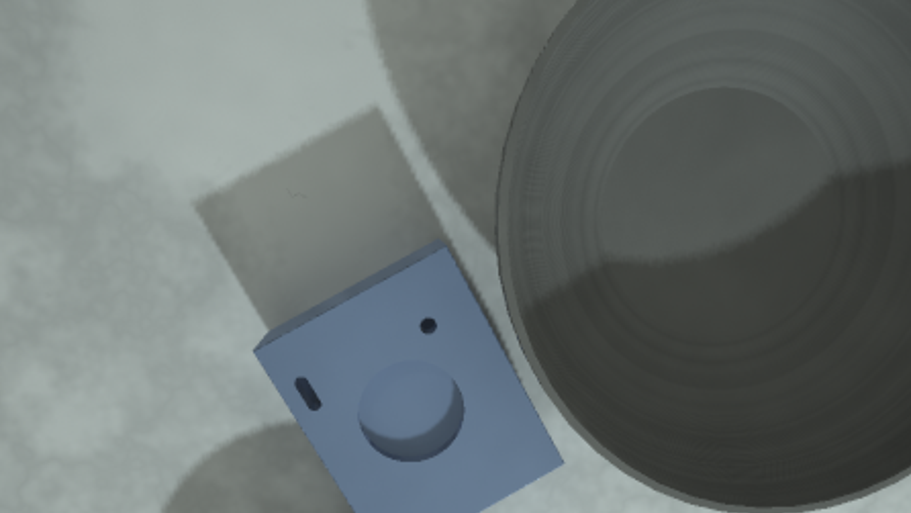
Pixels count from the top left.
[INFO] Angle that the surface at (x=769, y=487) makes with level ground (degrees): 79
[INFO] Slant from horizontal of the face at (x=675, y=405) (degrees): 39
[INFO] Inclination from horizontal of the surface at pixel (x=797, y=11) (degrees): 39
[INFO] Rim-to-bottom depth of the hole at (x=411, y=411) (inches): 0.2
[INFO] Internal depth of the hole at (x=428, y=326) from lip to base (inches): 0.4
